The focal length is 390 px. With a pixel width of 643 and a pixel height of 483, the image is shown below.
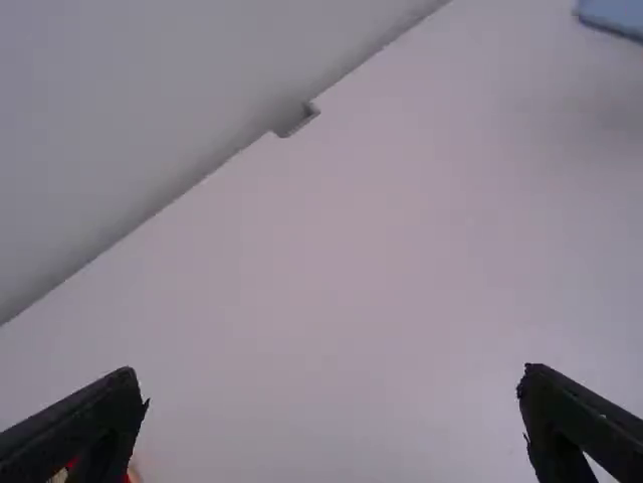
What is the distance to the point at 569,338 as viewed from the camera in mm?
318

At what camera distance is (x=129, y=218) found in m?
0.498

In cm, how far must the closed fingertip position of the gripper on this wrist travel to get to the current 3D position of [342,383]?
25.9

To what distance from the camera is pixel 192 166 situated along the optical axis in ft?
1.678

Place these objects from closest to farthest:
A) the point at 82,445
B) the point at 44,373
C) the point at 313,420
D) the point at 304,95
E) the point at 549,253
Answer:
the point at 82,445 < the point at 313,420 < the point at 549,253 < the point at 44,373 < the point at 304,95

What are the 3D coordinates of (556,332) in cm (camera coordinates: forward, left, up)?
(32.3, -18.7, -7.2)

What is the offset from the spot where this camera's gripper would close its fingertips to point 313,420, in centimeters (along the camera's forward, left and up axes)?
(23.4, 1.4, -11.2)

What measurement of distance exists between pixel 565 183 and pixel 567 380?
0.373 meters

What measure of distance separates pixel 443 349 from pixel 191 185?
383mm

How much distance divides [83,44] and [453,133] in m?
0.389

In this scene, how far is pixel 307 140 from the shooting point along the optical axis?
503 millimetres

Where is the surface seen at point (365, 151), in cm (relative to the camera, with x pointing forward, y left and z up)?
(47.0, -4.2, 11.2)

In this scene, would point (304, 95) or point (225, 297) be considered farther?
point (304, 95)

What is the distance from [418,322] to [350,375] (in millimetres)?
77

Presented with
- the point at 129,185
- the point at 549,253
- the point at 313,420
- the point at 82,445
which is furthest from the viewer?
the point at 129,185

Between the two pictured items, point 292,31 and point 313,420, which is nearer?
point 313,420

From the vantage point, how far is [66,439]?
0.069m

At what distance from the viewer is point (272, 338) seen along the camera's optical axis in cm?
37.3

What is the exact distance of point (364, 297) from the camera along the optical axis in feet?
1.230

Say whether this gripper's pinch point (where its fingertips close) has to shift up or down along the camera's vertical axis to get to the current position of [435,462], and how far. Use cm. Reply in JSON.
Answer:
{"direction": "down", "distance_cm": 13.0}

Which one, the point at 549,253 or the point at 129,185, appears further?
the point at 129,185

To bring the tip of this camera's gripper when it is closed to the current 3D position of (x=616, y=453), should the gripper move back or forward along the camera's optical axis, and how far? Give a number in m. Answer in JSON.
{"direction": "back", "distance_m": 0.031}

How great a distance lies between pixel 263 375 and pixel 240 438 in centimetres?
5.4

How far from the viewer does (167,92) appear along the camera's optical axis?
43.6 centimetres

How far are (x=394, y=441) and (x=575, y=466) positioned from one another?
0.829 ft

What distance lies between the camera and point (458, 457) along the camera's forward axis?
11.55 inches

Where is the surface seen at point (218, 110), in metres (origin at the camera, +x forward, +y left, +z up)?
(0.488, 0.139, 0.169)
